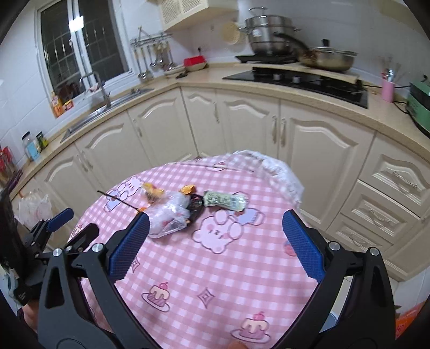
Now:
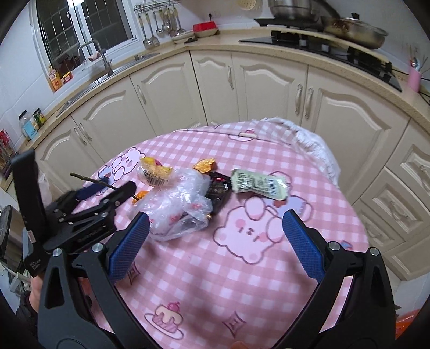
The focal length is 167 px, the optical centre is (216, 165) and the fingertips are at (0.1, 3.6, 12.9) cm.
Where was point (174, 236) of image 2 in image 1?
[164, 234]
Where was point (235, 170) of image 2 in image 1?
[206, 192]
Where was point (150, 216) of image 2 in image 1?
[149, 218]
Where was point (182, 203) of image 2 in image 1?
[170, 212]
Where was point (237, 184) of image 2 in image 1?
[207, 200]
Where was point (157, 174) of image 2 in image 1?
[154, 194]
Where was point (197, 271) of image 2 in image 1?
[180, 259]
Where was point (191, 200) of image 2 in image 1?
[176, 210]
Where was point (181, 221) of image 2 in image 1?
[169, 224]
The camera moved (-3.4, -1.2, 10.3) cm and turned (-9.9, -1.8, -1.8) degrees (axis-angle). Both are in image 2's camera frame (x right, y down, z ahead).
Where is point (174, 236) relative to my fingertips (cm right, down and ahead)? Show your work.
Match in image 1: (164, 234)
Lens distortion: too large to triangulate
Depth by eye ≈ 17.2 cm
Right of the camera ≈ -4.8 cm
Down from the camera ≈ 8.1 cm
From the fingertips = (right, down, depth) − fingertips = (-4.8, 8.1, 17.2) − (0.1, 3.6, 12.9) = (-4.9, 4.5, 4.3) cm
Between the fingers? no
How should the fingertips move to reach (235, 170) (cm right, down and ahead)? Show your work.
Match in image 1: (206, 192)
Lens distortion: small
With the camera's turn undone = (206, 192) rotated by (9.9, 1.8, 1.8) degrees = (211, 163)
Disparity in x = 211 − 235 = -24 px
Pixels from centre = 211 − 216 = -5 px
Depth = (focal length × move right − pixels from centre × move ahead) / disparity = (167 × (-3.4) − (-5) × 10.3) / (-24) = (-567.8 − (-51.5)) / (-24) = -516.3 / (-24) = 21.5 cm
Right of the camera = (x − centre x) × depth / focal length = (235 − 216) × 21.5 / 167 = 2.4 cm
Down from the camera = (y − centre y) × depth / focal length = (170 − 165) × 21.5 / 167 = 0.6 cm
From the fingertips = (right, down, depth) − fingertips = (2.4, 0.6, 21.5) − (0.1, 3.6, 12.9) = (2.3, -3.0, 8.6) cm
Between the fingers? no
